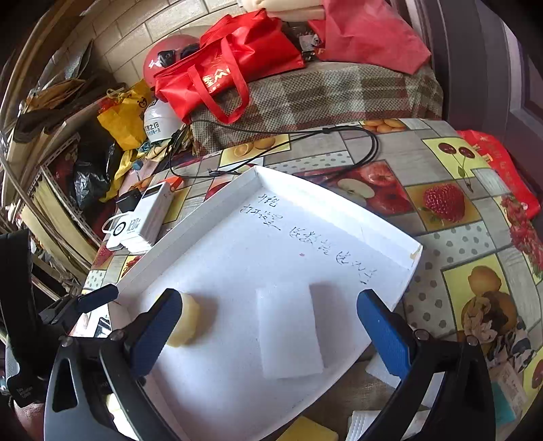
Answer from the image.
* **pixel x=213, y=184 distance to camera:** 38.4 centimetres.
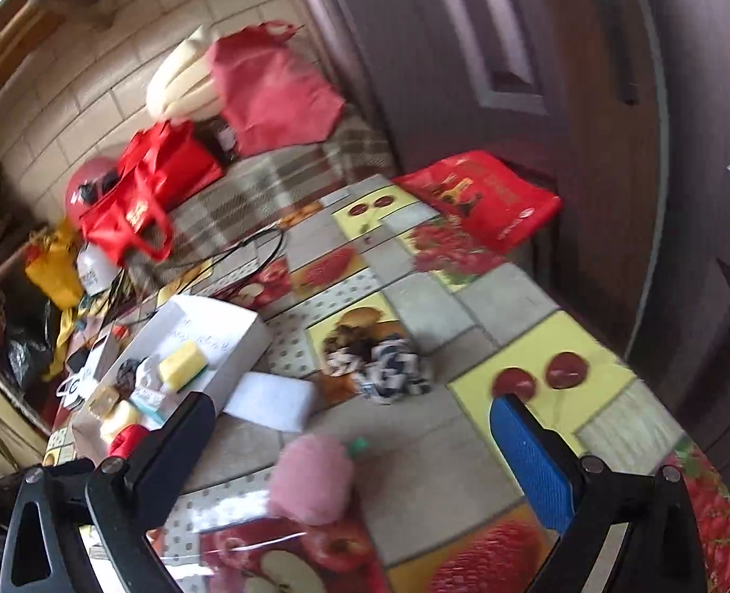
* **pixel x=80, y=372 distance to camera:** 49.2 centimetres.
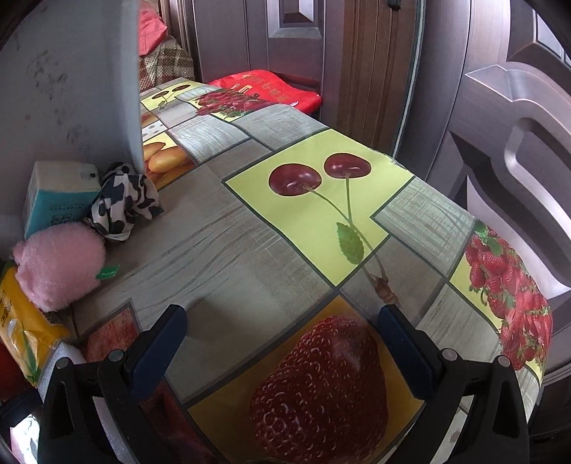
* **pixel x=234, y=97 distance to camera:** 29.1 centimetres.
